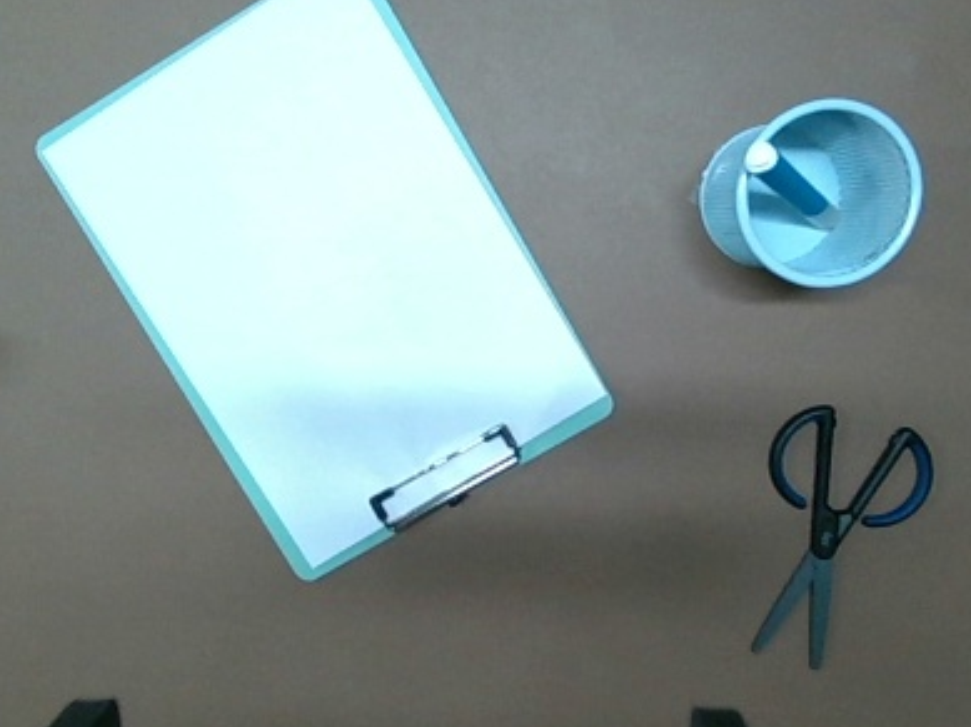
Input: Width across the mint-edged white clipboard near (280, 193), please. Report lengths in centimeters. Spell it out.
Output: Twenty-two centimetres.
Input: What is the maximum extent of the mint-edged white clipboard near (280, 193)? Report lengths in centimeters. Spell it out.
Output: Thirty-one centimetres.
